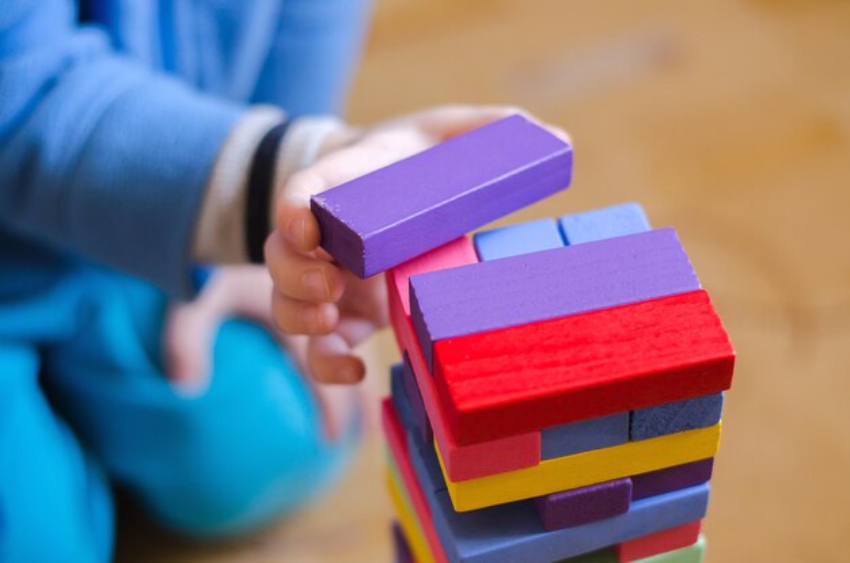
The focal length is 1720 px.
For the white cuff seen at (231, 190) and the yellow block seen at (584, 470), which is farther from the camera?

Between the white cuff seen at (231, 190) and the yellow block seen at (584, 470), the object deeper in the scene is the white cuff.

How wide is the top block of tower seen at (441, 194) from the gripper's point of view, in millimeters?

The real-world width of the top block of tower seen at (441, 194) is close to 24 mm.

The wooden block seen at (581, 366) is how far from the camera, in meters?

The camera is separated from the wooden block seen at (581, 366) by 0.403 m.

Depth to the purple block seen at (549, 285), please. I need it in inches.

The camera is separated from the purple block seen at (549, 285) by 16.6 in.

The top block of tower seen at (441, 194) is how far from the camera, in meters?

Relative to the camera, the top block of tower seen at (441, 194) sits at a depth of 0.447 m.

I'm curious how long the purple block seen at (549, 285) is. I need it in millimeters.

The real-world length of the purple block seen at (549, 285) comes to approximately 68 mm.

